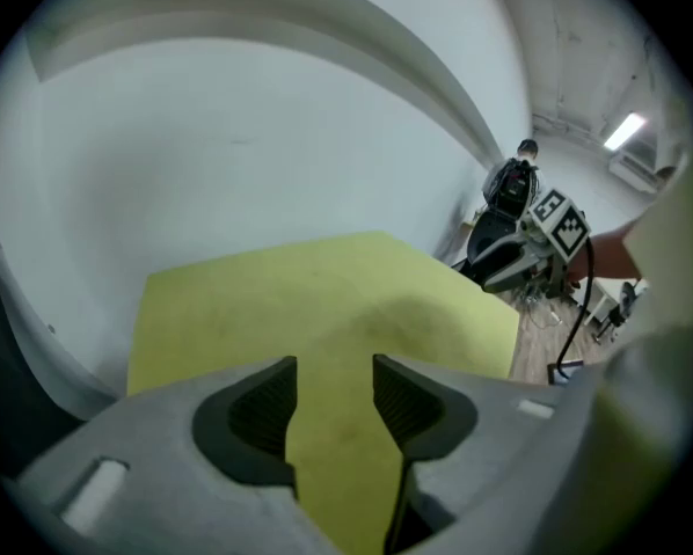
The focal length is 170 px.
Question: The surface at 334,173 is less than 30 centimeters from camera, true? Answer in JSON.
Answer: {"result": false}

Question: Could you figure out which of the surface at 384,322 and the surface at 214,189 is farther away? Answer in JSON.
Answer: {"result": "surface at 214,189"}

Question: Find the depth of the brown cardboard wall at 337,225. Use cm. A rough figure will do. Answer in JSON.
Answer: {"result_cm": null}

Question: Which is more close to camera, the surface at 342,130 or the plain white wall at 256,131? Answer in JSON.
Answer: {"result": "plain white wall at 256,131"}

